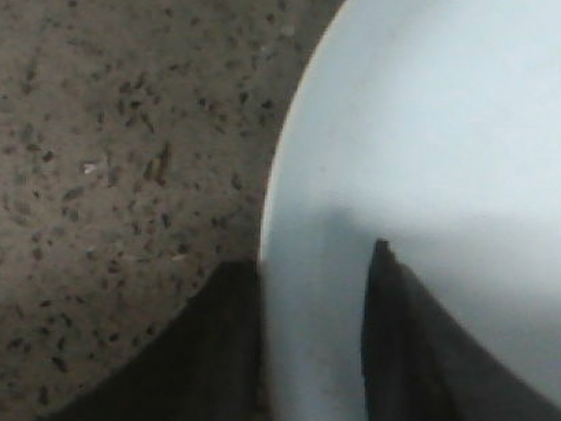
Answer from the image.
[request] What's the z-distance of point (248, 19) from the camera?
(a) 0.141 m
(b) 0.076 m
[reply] (a) 0.141 m
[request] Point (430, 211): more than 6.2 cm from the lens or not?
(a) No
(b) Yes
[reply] (b) Yes
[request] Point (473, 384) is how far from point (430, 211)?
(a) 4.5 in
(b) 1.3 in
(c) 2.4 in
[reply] (c) 2.4 in
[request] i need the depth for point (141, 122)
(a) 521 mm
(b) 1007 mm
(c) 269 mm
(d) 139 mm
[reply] (d) 139 mm
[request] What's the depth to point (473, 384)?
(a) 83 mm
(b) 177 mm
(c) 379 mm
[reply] (a) 83 mm
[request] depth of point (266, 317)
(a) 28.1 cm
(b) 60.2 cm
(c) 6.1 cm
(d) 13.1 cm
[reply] (d) 13.1 cm
